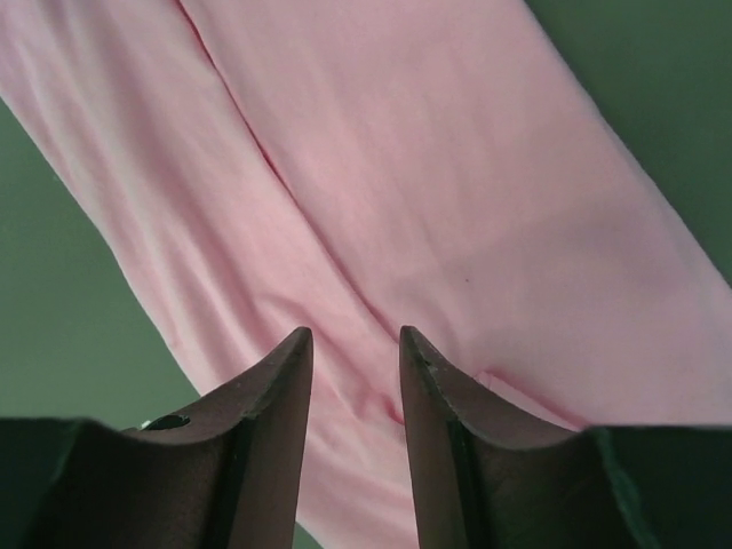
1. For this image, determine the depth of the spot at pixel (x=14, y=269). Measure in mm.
257mm.
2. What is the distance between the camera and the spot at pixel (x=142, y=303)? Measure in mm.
227mm.
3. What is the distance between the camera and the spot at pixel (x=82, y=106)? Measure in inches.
8.5in.
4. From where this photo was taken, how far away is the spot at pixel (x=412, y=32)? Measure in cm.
16.8cm.
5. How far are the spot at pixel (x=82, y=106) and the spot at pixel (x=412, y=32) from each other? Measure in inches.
6.4in.
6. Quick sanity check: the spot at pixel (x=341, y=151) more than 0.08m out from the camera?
Yes.
